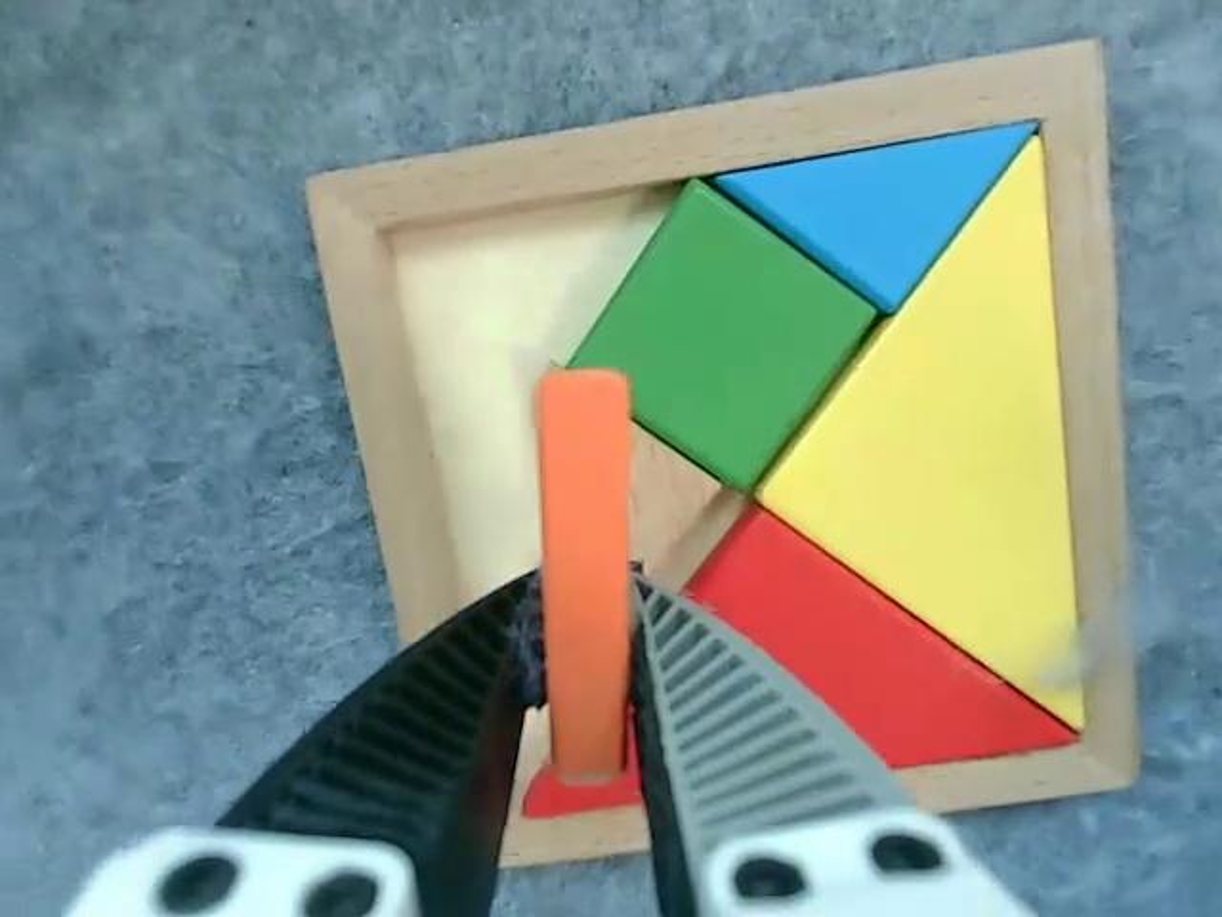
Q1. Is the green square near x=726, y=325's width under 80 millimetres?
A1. yes

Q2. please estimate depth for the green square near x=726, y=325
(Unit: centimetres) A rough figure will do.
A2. It's 13 centimetres away.

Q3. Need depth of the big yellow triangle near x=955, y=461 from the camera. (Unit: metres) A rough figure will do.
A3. The big yellow triangle near x=955, y=461 sits about 0.14 metres away.

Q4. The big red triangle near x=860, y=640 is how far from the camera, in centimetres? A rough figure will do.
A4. The big red triangle near x=860, y=640 sits about 14 centimetres away.

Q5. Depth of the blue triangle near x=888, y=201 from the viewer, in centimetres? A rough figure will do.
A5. Depth: 13 centimetres.

